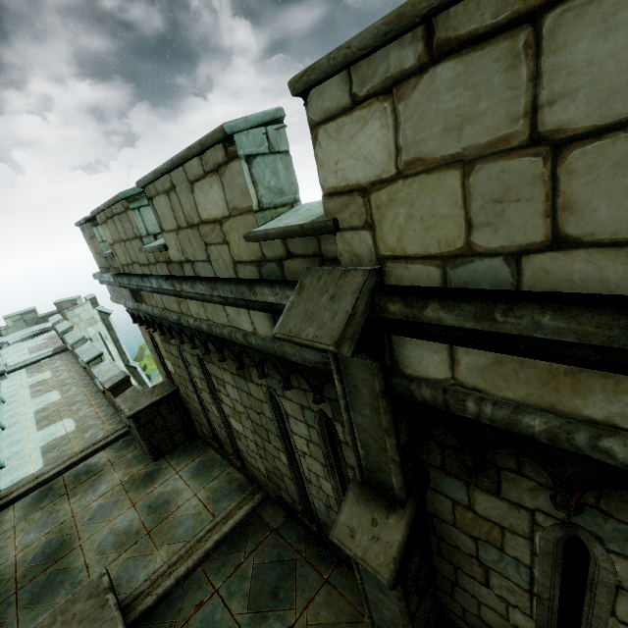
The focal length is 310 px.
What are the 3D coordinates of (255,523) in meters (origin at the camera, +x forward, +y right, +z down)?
(5.86, -1.09, 3.91)

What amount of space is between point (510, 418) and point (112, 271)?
792 centimetres

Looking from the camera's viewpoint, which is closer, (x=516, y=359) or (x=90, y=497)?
(x=516, y=359)

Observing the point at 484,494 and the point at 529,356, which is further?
the point at 484,494

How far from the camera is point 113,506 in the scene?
688 cm

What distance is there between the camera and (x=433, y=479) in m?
2.70

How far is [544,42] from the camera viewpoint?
108 centimetres

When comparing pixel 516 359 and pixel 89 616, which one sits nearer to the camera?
pixel 516 359

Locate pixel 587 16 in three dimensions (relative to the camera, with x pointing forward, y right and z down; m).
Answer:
(0.99, 0.86, -0.94)

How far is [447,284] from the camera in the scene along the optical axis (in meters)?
1.66

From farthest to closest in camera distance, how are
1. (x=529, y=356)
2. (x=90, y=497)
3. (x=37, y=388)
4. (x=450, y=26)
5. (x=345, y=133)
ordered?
1. (x=37, y=388)
2. (x=90, y=497)
3. (x=345, y=133)
4. (x=529, y=356)
5. (x=450, y=26)

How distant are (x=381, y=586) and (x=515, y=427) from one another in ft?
7.67

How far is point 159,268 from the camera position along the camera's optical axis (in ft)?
15.4

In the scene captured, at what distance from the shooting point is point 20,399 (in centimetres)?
1408

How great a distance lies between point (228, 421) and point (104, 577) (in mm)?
2824

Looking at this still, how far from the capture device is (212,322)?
162 inches

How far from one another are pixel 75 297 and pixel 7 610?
28.4m

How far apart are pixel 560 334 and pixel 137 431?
8.65 metres

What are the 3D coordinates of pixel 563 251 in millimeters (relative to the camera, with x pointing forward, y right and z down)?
(1268, 1008, -252)

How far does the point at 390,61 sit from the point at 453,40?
0.92 feet

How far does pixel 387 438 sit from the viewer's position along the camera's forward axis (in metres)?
2.39

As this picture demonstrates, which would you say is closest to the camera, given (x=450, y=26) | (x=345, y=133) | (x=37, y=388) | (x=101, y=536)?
(x=450, y=26)

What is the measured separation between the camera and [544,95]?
1124 mm
